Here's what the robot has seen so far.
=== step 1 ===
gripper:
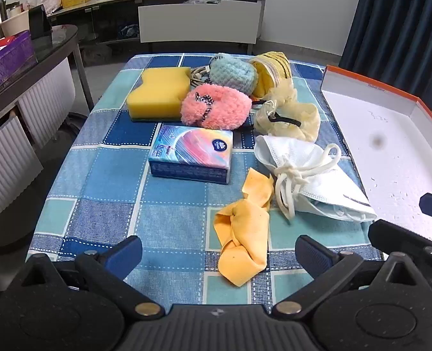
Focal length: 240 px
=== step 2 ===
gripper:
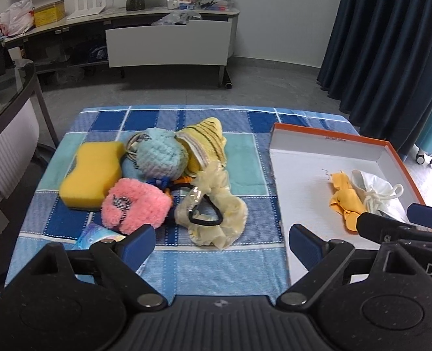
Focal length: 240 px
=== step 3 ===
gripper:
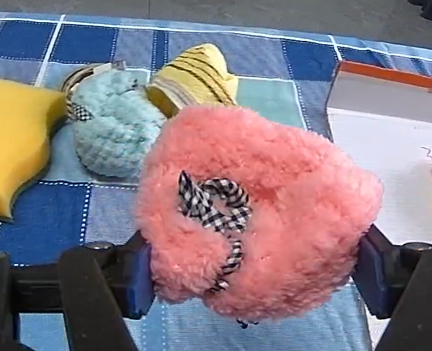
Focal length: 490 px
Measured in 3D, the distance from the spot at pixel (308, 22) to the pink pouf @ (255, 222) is 1.220 m.
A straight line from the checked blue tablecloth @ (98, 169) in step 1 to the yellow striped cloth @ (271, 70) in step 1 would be 0.227 m long.
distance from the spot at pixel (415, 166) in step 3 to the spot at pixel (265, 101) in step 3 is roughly 0.131 m
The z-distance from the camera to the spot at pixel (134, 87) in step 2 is 1.199 m.
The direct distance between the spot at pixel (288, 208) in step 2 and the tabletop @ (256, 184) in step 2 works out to 0.051 m.
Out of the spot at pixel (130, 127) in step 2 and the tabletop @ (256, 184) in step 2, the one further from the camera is the spot at pixel (130, 127) in step 2.
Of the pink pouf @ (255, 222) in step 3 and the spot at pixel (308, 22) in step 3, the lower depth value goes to the pink pouf @ (255, 222) in step 3.
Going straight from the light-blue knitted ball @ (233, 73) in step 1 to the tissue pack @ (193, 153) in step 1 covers 0.120 m.
